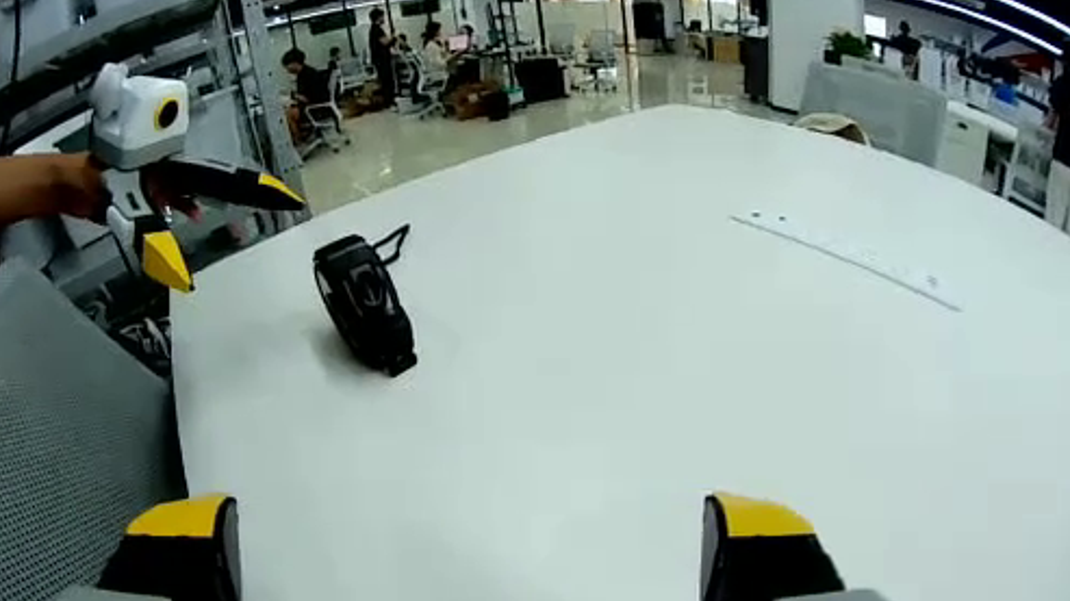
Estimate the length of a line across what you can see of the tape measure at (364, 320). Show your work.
Real span ~ 9.5 cm
Edges: (360, 237), (367, 365)
Span in pixels = sqrt((367 - 360)**2 + (365 - 237)**2) = 128 px
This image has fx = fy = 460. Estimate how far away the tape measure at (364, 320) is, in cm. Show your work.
Depth = focal length * real span / span in pixels = 460 * 9.5 / 128 = 34.1 cm
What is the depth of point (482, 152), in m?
3.567
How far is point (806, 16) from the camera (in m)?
3.359
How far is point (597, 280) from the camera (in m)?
0.396
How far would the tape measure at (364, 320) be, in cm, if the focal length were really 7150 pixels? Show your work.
Depth = focal length * real span / span in pixels = 7150 * 9.5 / 128 = 530.7 cm
